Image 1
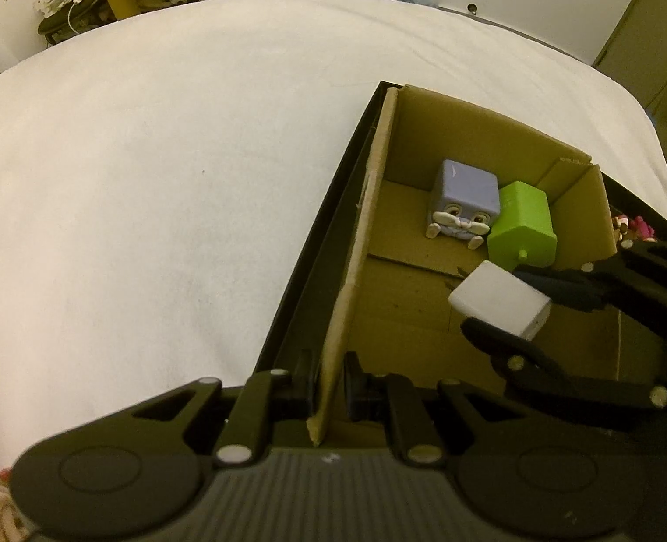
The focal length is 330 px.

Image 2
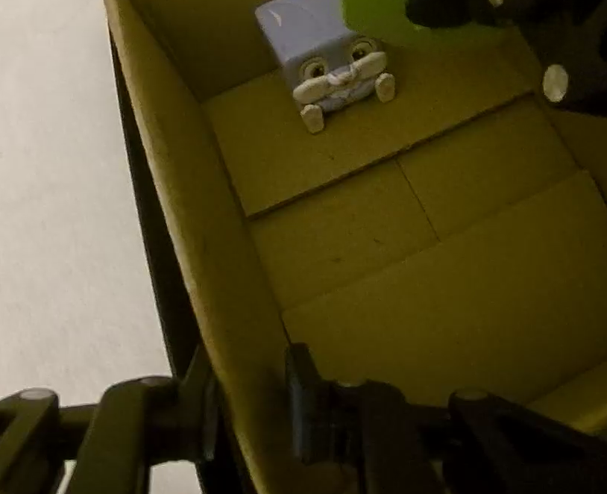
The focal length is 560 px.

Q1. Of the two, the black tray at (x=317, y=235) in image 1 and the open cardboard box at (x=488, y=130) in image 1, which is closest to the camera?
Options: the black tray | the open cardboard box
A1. the open cardboard box

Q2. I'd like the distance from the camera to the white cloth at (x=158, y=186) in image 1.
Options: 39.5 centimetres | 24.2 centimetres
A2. 24.2 centimetres

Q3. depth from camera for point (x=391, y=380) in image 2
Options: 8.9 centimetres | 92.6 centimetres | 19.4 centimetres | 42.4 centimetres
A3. 19.4 centimetres

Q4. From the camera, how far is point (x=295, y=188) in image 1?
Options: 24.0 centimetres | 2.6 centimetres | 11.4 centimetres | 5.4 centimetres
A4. 24.0 centimetres

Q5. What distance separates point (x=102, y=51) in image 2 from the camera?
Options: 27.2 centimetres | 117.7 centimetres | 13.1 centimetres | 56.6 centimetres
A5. 27.2 centimetres

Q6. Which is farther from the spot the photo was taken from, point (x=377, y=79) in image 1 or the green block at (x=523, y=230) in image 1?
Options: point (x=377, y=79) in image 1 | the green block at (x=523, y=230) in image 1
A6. point (x=377, y=79) in image 1

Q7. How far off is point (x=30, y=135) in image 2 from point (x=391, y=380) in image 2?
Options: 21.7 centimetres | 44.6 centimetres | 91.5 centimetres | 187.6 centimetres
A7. 21.7 centimetres

